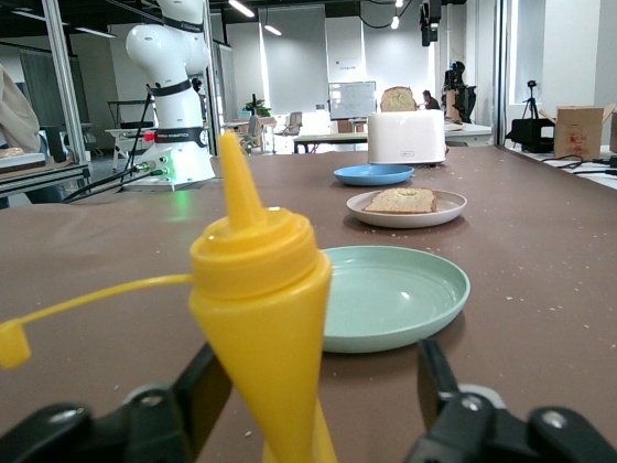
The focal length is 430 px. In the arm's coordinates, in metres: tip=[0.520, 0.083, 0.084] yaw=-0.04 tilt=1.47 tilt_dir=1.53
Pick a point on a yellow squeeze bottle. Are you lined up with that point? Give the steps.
Yellow squeeze bottle: pixel (258, 302)
Spot straight below the gripper: (333, 430)
Error right in the picture ≈ -0.015 m
Error up in the picture ≈ -0.037 m, after correcting for the viewing angle (in raw pixels, the point is above the landing spot)
Picture right, in the arm's axes = (cos(yaw), sin(yaw)) = (cos(-0.04), sin(-0.04)) = (0.999, -0.040)
Picture up, in the arm's axes = (-sin(yaw), cos(yaw)) = (0.040, 0.999)
Move = error right * picture right + error up * picture up = -0.015 * (0.999, -0.040) + (-0.037) * (0.040, 0.999) = (-0.016, -0.036) m
Target = tip + move = (0.520, 0.083) + (-0.016, -0.036) = (0.504, 0.047) m
Distance to move = sqrt((-0.016)^2 + (-0.036)^2) = 0.039 m
Lined up (within 0.02 m)? 0.039 >= 0.02, so no
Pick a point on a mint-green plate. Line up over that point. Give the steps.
Mint-green plate: pixel (394, 294)
Spot straight below the gripper: (333, 430)
Error right in the picture ≈ 0.046 m
Error up in the picture ≈ 0.232 m
Picture right, in the arm's axes = (cos(yaw), sin(yaw)) = (cos(-0.04), sin(-0.04)) = (0.999, -0.040)
Picture up, in the arm's axes = (-sin(yaw), cos(yaw)) = (0.040, 0.999)
Move = error right * picture right + error up * picture up = 0.046 * (0.999, -0.040) + 0.232 * (0.040, 0.999) = (0.055, 0.230) m
Target = tip + move = (0.520, 0.083) + (0.055, 0.230) = (0.575, 0.313) m
Distance to move = sqrt(0.055^2 + 0.230^2) = 0.236 m
Lined up already (within 0.02 m)? 0.236 >= 0.02, so no
